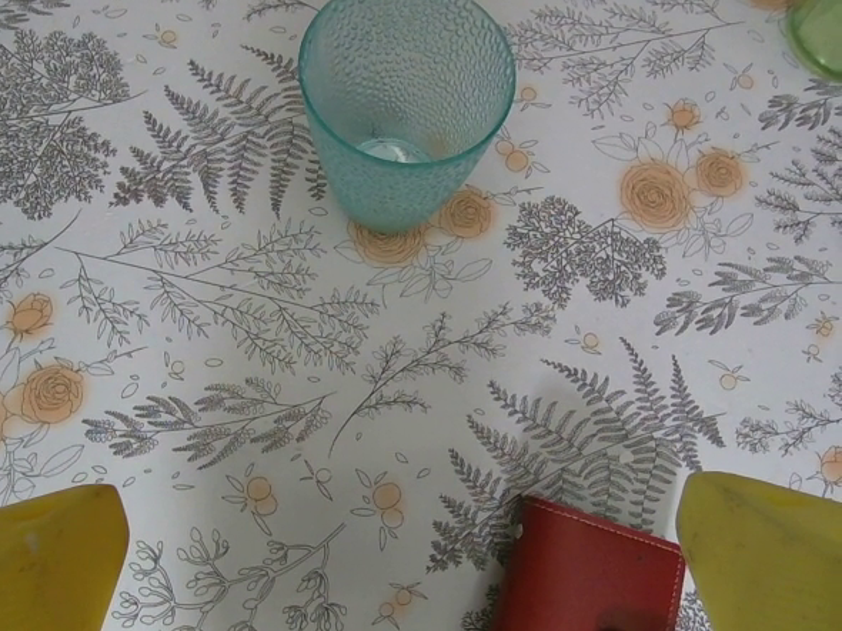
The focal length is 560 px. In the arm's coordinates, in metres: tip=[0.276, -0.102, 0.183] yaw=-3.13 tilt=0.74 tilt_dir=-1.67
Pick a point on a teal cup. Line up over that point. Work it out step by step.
Teal cup: at (408, 96)
Going straight down, the gripper lands at: (364, 480)
Error right in the picture ≈ 0.019 m
Error up in the picture ≈ 0.173 m
Picture right, in the arm's axes = (cos(yaw), sin(yaw)) = (cos(-3.13), sin(-3.13)) = (-1.000, -0.012)
Picture up, in the arm's axes = (-sin(yaw), cos(yaw)) = (0.012, -1.000)
Move = error right · picture right + error up · picture up = 0.019 · (-1.000, -0.012) + 0.173 · (0.012, -1.000) = (-0.017, -0.173) m
Target = tip + move = (0.276, -0.102) + (-0.017, -0.173) = (0.259, -0.275) m
Length of the move = √((-0.017)² + (-0.173)²) = 0.174 m
Lined up to begin with (within 0.02 m)? 0.174 ≥ 0.02, so no
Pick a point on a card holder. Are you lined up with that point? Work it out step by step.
Card holder: at (588, 581)
Going straight down, the gripper lands at: (364, 480)
Error right in the picture ≈ 0.094 m
Error up in the picture ≈ -0.041 m
Picture right, in the arm's axes = (cos(yaw), sin(yaw)) = (cos(-3.13), sin(-3.13)) = (-1.000, -0.012)
Picture up, in the arm's axes = (-sin(yaw), cos(yaw)) = (0.012, -1.000)
Move = error right · picture right + error up · picture up = 0.094 · (-1.000, -0.012) + (-0.041) · (0.012, -1.000) = (-0.094, 0.040) m
Target = tip + move = (0.276, -0.102) + (-0.094, 0.040) = (0.182, -0.062) m
Length of the move = √((-0.094)² + 0.040²) = 0.102 m
Lined up (within 0.02 m)? 0.102 ≥ 0.02, so no
